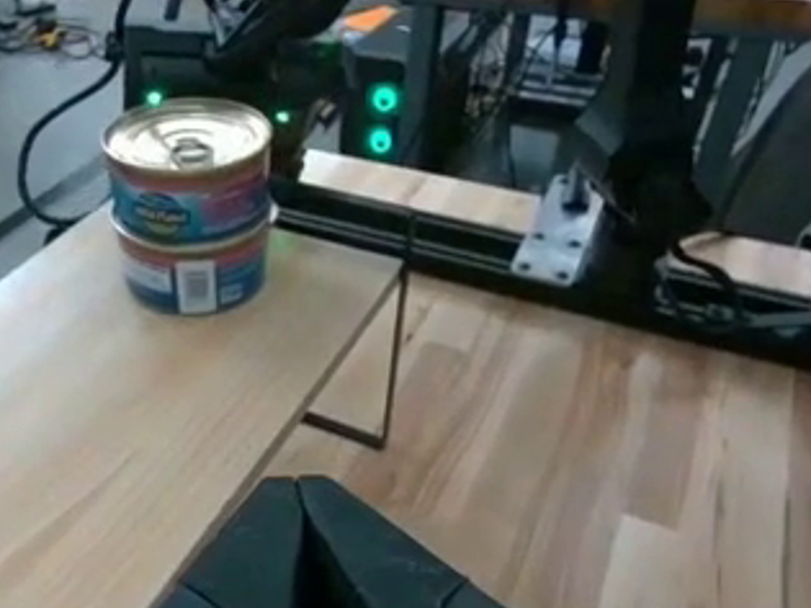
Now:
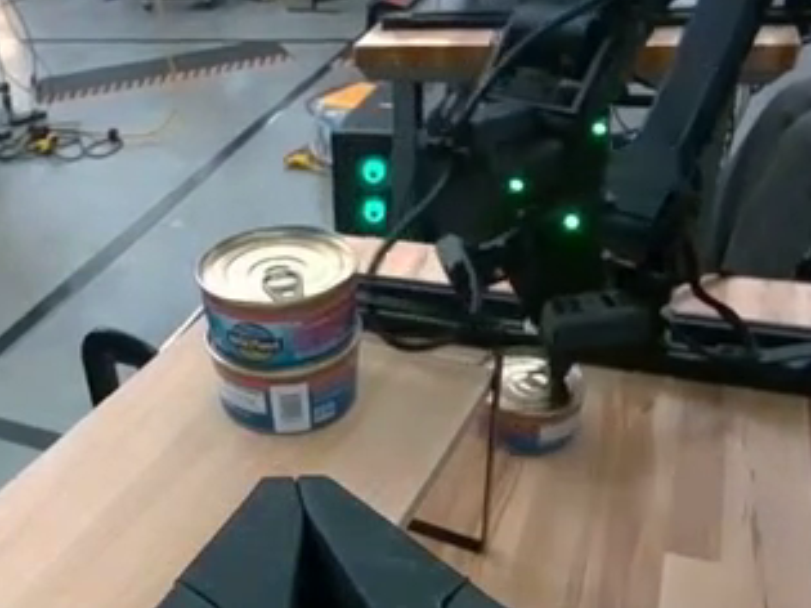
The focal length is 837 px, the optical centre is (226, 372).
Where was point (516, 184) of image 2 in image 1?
moved
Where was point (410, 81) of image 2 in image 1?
[432, 4]
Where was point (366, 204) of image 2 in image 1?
[373, 133]
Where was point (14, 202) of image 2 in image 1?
[13, 96]
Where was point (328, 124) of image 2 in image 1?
[344, 46]
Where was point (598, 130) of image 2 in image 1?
moved
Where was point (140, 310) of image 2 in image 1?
hidden
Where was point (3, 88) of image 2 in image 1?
out of view
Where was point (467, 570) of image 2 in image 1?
[415, 512]
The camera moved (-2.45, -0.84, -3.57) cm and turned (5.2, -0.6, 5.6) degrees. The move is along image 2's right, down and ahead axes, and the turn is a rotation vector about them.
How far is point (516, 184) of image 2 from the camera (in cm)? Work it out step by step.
Match in image 1: it moved, so can't triangulate
Depth by eye: about 49.3 cm
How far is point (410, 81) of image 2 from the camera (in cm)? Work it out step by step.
Match in image 1: (432, 4)
Lens distortion: small
Without the rotation = (432, 4) rotated by (-5.2, 0.6, -5.6) degrees = (402, 73)
Disparity in x = 402 - 410 = -8 px, too small to triangulate
Depth by eye: about 181.1 cm
